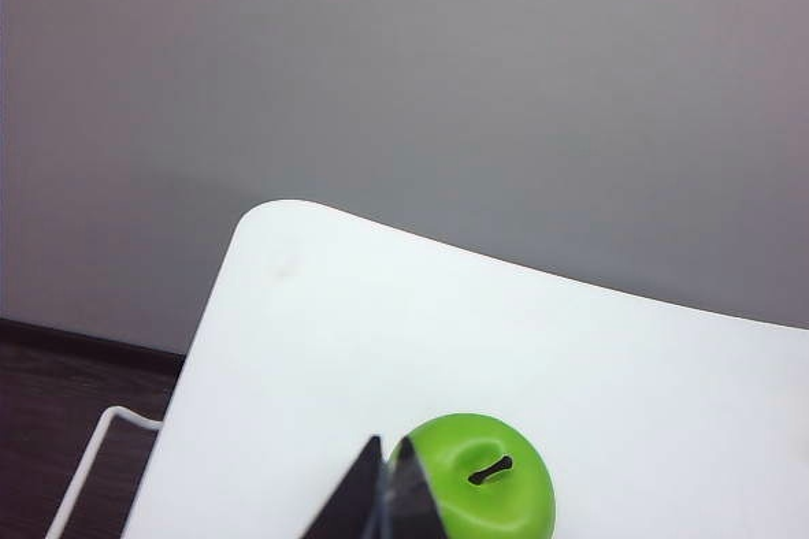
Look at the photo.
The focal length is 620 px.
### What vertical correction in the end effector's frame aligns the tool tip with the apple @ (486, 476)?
Down 0.150 m.

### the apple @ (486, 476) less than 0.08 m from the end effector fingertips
No.

